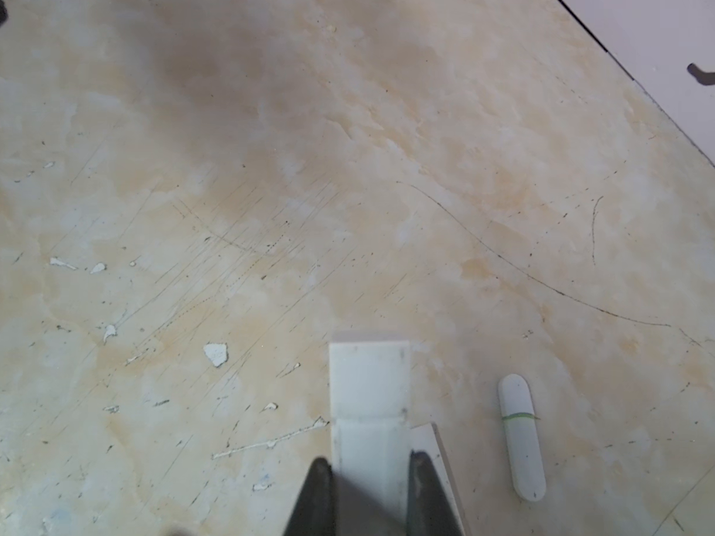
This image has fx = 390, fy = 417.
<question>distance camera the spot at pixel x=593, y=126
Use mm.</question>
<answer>341</answer>
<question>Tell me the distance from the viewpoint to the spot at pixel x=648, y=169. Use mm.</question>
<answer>332</answer>
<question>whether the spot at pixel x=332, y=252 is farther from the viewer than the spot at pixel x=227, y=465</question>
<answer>Yes.</answer>
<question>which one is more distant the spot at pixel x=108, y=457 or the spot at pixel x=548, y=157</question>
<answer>spot at pixel x=548, y=157</answer>
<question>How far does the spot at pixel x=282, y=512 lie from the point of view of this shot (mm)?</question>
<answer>194</answer>
